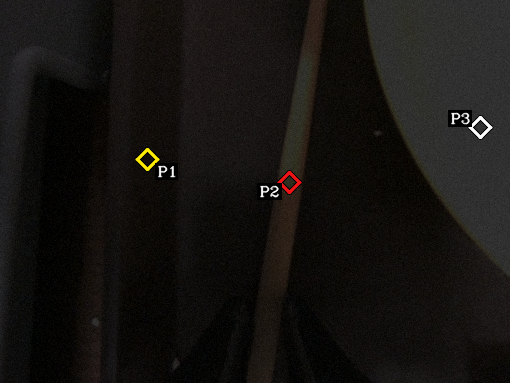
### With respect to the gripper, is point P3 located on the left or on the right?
right

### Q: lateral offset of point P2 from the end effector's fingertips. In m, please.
0.009 metres to the right

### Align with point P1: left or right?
left

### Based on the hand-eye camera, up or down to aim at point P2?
up

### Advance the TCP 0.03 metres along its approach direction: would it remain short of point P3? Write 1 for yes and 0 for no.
0

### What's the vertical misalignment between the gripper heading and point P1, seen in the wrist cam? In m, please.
0.039 metres up

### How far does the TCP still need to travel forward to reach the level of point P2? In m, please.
about 0.017 metres

